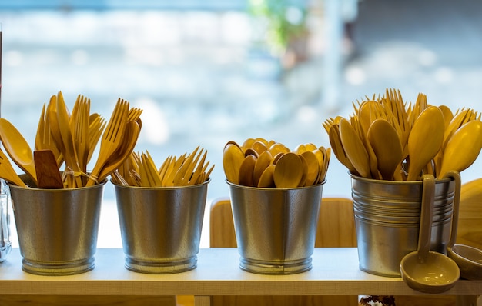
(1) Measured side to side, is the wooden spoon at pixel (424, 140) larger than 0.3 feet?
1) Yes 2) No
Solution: 2
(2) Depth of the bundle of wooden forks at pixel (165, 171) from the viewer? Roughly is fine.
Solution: 4 feet
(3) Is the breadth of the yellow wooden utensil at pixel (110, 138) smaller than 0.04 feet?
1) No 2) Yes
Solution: 1
